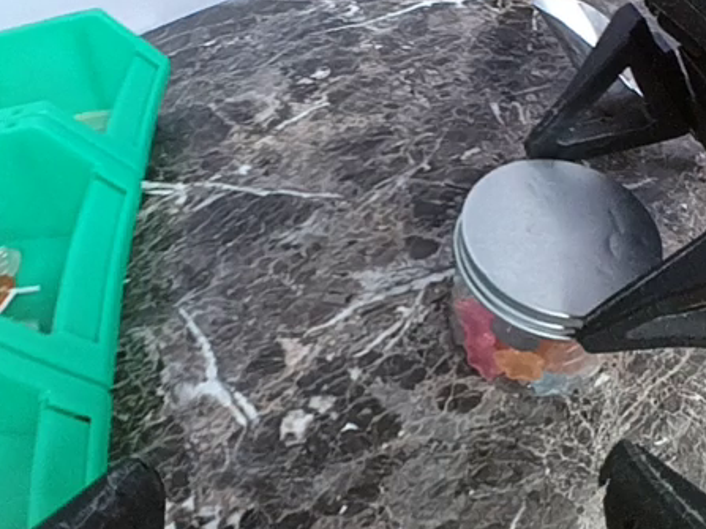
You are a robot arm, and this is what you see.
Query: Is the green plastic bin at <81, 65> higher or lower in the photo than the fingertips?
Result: Higher.
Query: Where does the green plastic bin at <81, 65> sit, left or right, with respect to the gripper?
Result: Left.
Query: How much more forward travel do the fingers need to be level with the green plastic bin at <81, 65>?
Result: 27.7 centimetres.
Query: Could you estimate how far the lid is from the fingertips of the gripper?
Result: 13.0 centimetres.
